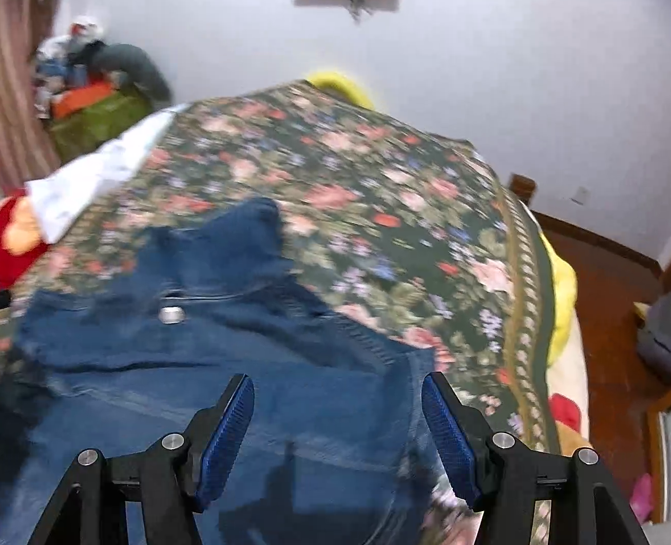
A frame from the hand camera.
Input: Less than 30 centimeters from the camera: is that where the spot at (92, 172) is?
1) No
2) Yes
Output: 1
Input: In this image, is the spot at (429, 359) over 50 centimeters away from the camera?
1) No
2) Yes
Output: 1
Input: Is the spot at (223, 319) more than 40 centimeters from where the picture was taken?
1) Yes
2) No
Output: 2
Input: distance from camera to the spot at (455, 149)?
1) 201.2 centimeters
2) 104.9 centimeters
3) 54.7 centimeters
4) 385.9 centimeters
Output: 3
